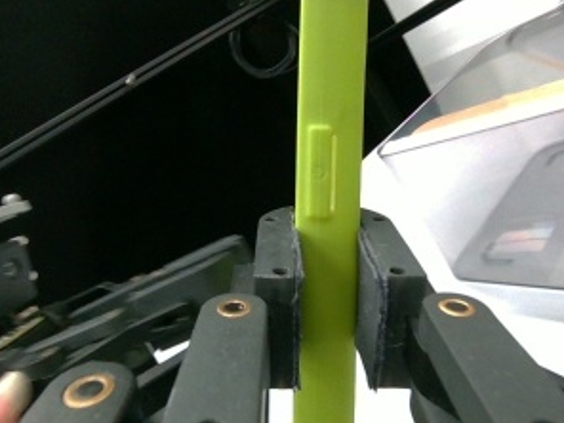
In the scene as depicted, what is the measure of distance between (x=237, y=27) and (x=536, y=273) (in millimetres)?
1346

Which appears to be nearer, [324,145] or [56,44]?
[324,145]

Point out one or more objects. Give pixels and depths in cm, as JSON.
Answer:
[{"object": "box", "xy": [553, 180], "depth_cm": 17.1}, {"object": "thin case", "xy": [332, 103], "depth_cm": 7.7}]

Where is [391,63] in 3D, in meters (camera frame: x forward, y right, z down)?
(1.439, 0.382, -0.514)

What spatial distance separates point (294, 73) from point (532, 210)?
141.6 centimetres

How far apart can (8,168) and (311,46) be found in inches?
46.88

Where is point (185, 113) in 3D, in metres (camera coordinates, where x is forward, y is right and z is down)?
(1.302, -0.301, -0.307)

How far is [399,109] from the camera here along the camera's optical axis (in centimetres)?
154.7

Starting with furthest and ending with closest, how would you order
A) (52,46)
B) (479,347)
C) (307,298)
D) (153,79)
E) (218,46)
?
(218,46)
(153,79)
(52,46)
(307,298)
(479,347)

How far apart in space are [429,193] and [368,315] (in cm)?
16.3

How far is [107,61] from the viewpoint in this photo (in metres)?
1.160

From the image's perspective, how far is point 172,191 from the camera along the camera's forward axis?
127.0 centimetres

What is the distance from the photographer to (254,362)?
0.056 meters

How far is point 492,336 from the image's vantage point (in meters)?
0.062

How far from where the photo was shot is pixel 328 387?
0.094 m

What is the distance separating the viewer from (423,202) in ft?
0.781

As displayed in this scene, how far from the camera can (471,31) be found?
1.434 metres

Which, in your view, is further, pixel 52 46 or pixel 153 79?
pixel 153 79
